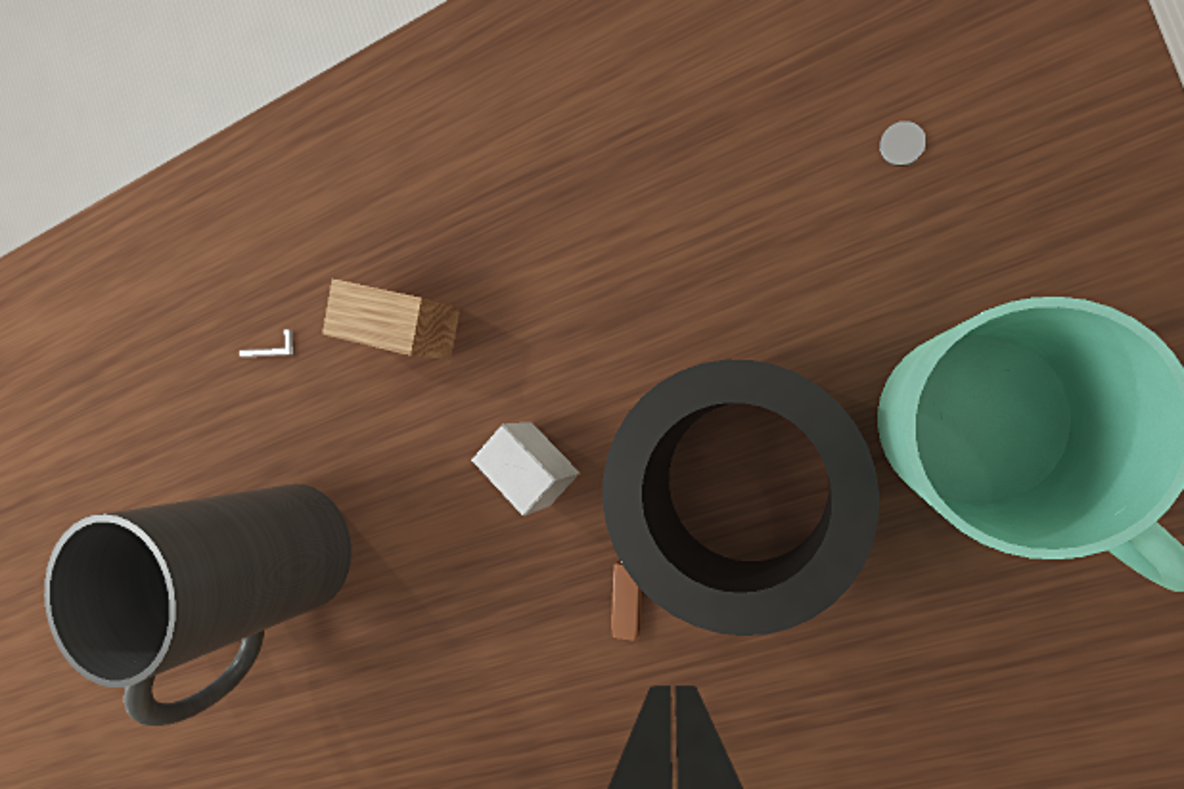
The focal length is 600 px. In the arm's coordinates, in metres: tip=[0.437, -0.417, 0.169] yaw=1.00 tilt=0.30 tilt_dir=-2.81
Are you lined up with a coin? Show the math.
Coin: pixel (903, 144)
Spot straight below the gripper: (744, 545)
Offset right in the picture ≈ 0.074 m
Offset up in the picture ≈ 0.182 m
Picture right, in the arm's axes = (cos(yaw), sin(yaw)) = (cos(1.00), sin(1.00)) = (0.540, 0.841)
Picture up, in the arm's axes = (-sin(yaw), cos(yaw)) = (-0.841, 0.540)
Move = offset right · picture right + offset up · picture up = 0.074 · (0.540, 0.841) + 0.182 · (-0.841, 0.540) = (-0.113, 0.161) m
Goal = tip + move = (0.437, -0.417) + (-0.113, 0.161) = (0.324, -0.256) m
Distance to move = √((-0.113)² + 0.161²) = 0.197 m
Lined up (within 0.02 m)? 0.197 ≥ 0.02, so no
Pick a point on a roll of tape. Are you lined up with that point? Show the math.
Roll of tape: pixel (704, 571)
Spot straight below the gripper: (744, 545)
Offset right in the picture ≈ -0.014 m
Offset up in the picture ≈ -0.004 m
Picture right, in the arm's axes = (cos(yaw), sin(yaw)) = (cos(1.00), sin(1.00)) = (0.540, 0.841)
Picture up, in the arm's axes = (-sin(yaw), cos(yaw)) = (-0.841, 0.540)
Move = offset right · picture right + offset up · picture up = -0.014 · (0.540, 0.841) + (-0.004) · (-0.841, 0.540) = (-0.004, -0.014) m
Goal = tip + move = (0.437, -0.417) + (-0.004, -0.014) = (0.433, -0.431) m
Distance to move = √((-0.004)² + (-0.014)²) = 0.015 m
Lined up (within 0.02 m)? 0.015 < 0.02, so yes
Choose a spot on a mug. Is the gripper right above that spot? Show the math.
Mug: pixel (1048, 433)
Spot straight below the gripper: (744, 545)
Offset right in the picture ≈ 0.129 m
Offset up in the picture ≈ 0.053 m
Picture right, in the arm's axes = (cos(yaw), sin(yaw)) = (cos(1.00), sin(1.00)) = (0.540, 0.841)
Picture up, in the arm's axes = (-sin(yaw), cos(yaw)) = (-0.841, 0.540)
Move = offset right · picture right + offset up · picture up = 0.129 · (0.540, 0.841) + 0.053 · (-0.841, 0.540) = (0.025, 0.137) m
Goal = tip + move = (0.437, -0.417) + (0.025, 0.137) = (0.462, -0.280) m
Distance to move = √(0.025² + 0.137²) = 0.139 m
Lined up (within 0.02 m)? 0.139 ≥ 0.02, so no
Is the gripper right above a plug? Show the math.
Plug: pixel (625, 606)
Spot straight below the gripper: (744, 545)
Offset right in the picture ≈ -0.059 m
Offset up in the picture ≈ -0.031 m
Picture right, in the arm's axes = (cos(yaw), sin(yaw)) = (cos(1.00), sin(1.00)) = (0.540, 0.841)
Picture up, in the arm's axes = (-sin(yaw), cos(yaw)) = (-0.841, 0.540)
Move = offset right · picture right + offset up · picture up = -0.059 · (0.540, 0.841) + (-0.031) · (-0.841, 0.540) = (-0.006, -0.066) m
Goal = tip + move = (0.437, -0.417) + (-0.006, -0.066) = (0.431, -0.483) m
Distance to move = √((-0.006)² + (-0.066)²) = 0.066 m
Lined up (within 0.02 m)? 0.066 ≥ 0.02, so no
